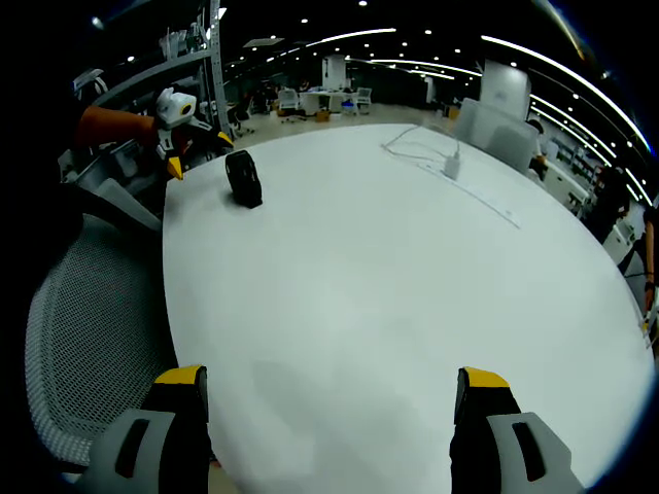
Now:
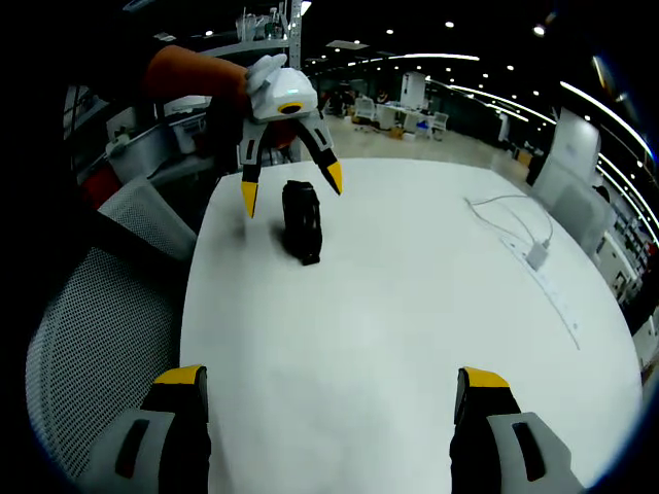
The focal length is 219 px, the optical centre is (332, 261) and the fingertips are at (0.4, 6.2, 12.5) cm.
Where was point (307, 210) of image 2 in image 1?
[245, 166]
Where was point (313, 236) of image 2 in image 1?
[254, 185]
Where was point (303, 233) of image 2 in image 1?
[246, 187]
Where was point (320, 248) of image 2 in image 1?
[261, 193]
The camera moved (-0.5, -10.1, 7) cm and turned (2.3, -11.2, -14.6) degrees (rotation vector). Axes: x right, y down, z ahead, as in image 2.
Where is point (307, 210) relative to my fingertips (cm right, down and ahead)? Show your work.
In image 1: (245, 166)
Lens distortion: too large to triangulate
Depth by eye ≈ 27.5 cm
Right of the camera ≈ -3.2 cm
Down from the camera ≈ -6.6 cm
From the fingertips = (right, down, depth) - fingertips = (-3.2, -6.6, 27.5) - (0.4, 6.2, 12.5) = (-3.6, -12.8, 15.0) cm
Between the fingers? no
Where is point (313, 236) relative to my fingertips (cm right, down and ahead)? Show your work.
In image 1: (254, 185)
Lens distortion: too large to triangulate
Depth by eye ≈ 28.0 cm
Right of the camera = (x - centre x) · depth / focal length = (313 - 332) · 28.0 / 219 = -2.4 cm
Down from the camera = (y - centre y) · depth / focal length = (236 - 261) · 28.0 / 219 = -3.2 cm
From the fingertips = (right, down, depth) - fingertips = (-2.4, -3.2, 28.0) - (0.4, 6.2, 12.5) = (-2.8, -9.4, 15.5) cm
Between the fingers? no
